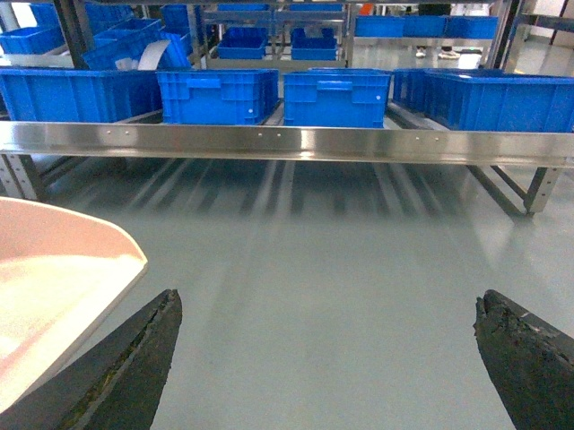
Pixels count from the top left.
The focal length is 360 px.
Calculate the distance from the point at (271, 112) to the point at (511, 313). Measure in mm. 1407
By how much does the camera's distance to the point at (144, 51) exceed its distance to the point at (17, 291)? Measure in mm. 1192
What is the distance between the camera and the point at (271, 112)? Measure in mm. 1415
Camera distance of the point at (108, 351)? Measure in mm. 75
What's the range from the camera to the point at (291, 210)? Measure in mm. 1327
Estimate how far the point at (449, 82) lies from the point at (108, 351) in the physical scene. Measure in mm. 1333
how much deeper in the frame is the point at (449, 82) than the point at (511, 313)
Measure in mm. 1087
